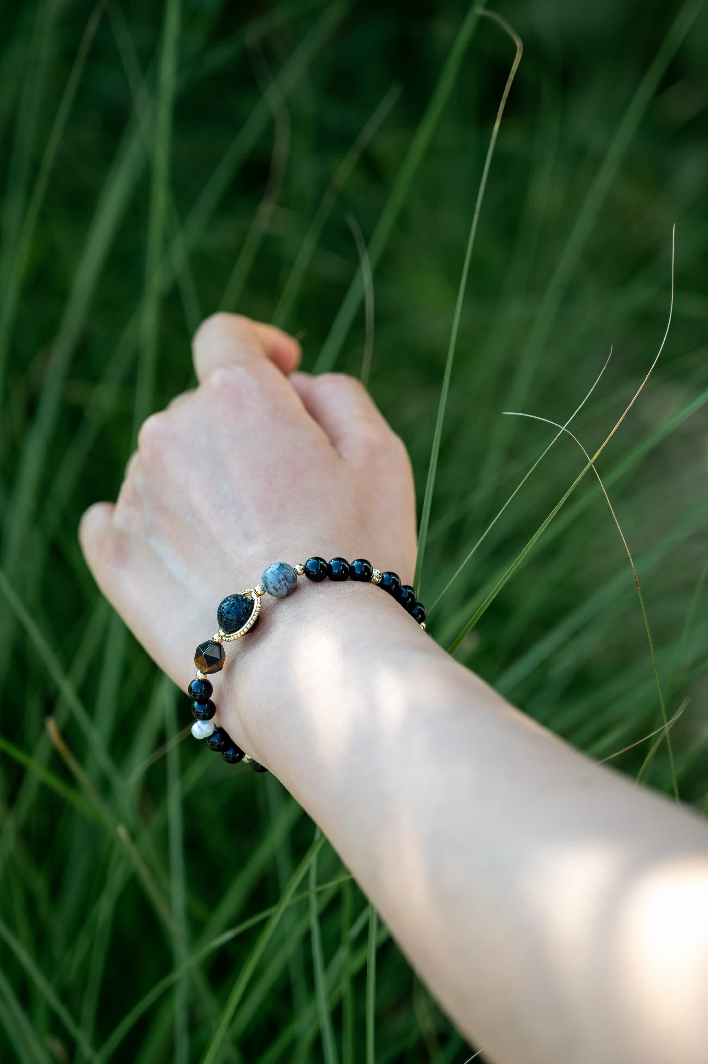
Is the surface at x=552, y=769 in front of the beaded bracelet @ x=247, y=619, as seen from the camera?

Yes

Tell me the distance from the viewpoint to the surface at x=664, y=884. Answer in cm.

Depth: 17.1 cm.

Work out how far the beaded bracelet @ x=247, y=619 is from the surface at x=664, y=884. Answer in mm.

120 mm or so.

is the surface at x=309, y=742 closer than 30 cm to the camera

Yes

